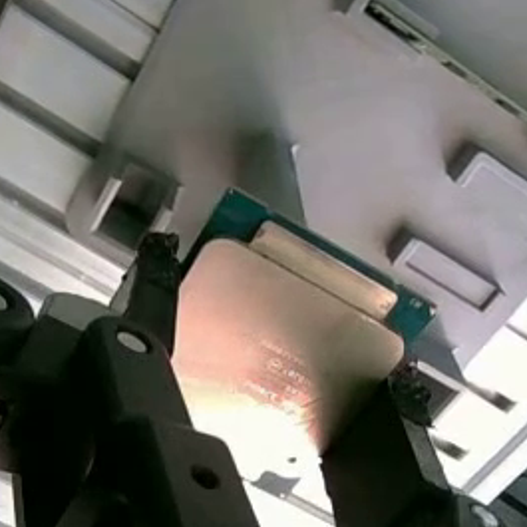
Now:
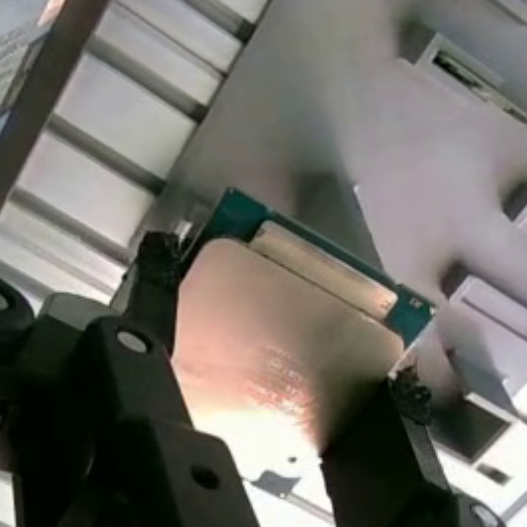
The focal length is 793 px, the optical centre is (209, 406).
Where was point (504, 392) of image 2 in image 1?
[453, 362]
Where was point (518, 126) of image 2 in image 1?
[456, 81]
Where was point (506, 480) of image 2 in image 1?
[462, 454]
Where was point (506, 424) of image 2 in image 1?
[453, 393]
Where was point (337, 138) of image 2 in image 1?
[273, 95]
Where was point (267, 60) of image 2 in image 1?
[201, 15]
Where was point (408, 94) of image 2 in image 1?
[345, 49]
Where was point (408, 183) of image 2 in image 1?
[349, 143]
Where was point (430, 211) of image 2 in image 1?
[372, 172]
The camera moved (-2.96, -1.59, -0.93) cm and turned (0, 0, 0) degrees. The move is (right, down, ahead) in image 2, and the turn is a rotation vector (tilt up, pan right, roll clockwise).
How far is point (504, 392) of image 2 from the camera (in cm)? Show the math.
Same point in image 1: (453, 362)
Lens distortion: small
Corrected for the turn = (453, 362) rotated by (0, 0, 0) degrees = (453, 362)
Shift in x = 453 - 504 = -51 px
Pixels from centre = 453 - 209 = 244 px
Depth = (focal length * move right - pixels from centre * move ahead) / shift = (793 * (-2.96) - 244 * (-0.93)) / (-51) = (-2347.28 - (-226.92)) / (-51) = -2120.36 / (-51) = 41.6 cm
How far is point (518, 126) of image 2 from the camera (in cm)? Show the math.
Same point in image 1: (456, 81)
Lens distortion: small
Corrected for the turn = (456, 81) rotated by (0, 0, 0) degrees = (456, 81)
Shift in x = 456 - 518 = -62 px
Pixels from centre = 456 - 209 = 247 px
Depth = (focal length * move right - pixels from centre * move ahead) / shift = (793 * (-2.96) - 247 * (-0.93)) / (-62) = (-2347.28 - (-229.71)) / (-62) = -2117.57 / (-62) = 34.2 cm
